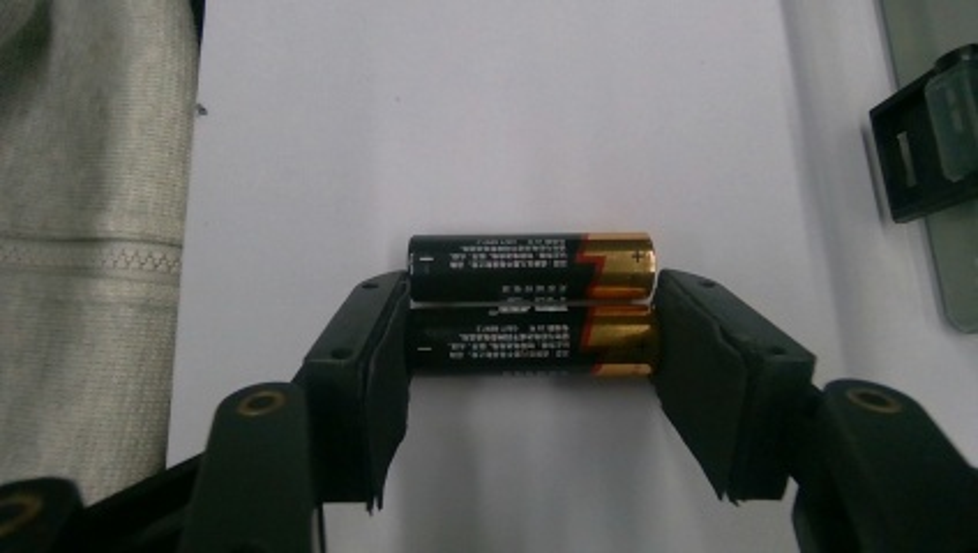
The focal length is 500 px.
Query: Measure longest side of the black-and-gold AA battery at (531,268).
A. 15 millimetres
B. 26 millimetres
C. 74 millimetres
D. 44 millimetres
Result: D
